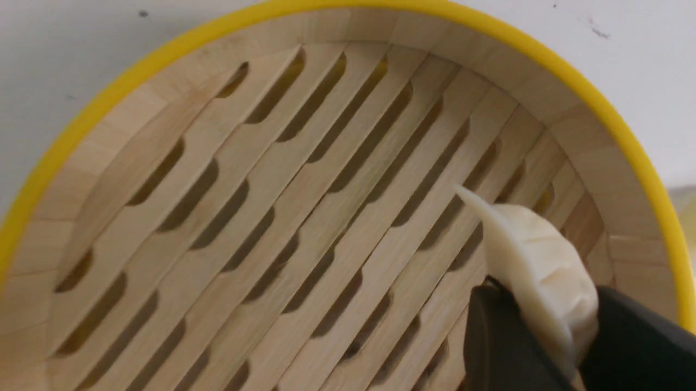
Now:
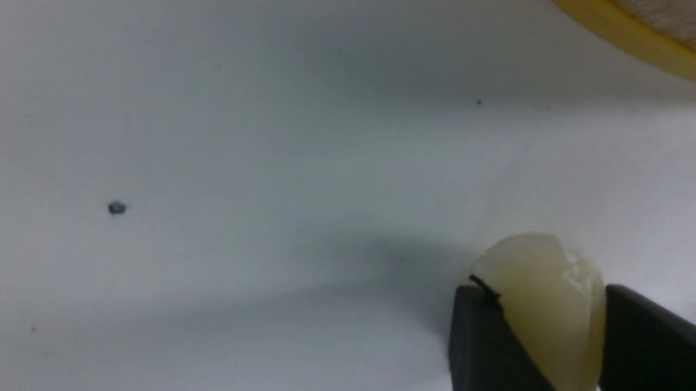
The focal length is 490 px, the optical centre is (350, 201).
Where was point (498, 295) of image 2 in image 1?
on the gripper
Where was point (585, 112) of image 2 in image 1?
out of view
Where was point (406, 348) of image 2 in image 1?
out of view
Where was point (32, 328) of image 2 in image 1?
out of view
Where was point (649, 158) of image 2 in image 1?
out of view
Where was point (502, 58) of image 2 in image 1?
out of view
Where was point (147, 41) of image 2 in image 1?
out of view
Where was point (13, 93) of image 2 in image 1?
out of view
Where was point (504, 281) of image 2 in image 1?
moved
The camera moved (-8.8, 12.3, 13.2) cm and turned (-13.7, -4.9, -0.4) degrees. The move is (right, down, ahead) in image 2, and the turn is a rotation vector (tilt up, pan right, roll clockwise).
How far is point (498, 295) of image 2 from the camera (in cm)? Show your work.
Same point in image 1: it moves with the camera, so can't triangulate
Depth: about 10.7 cm
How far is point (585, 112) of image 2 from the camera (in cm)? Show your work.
Same point in image 1: out of view, so can't triangulate
Depth: about 11.8 cm
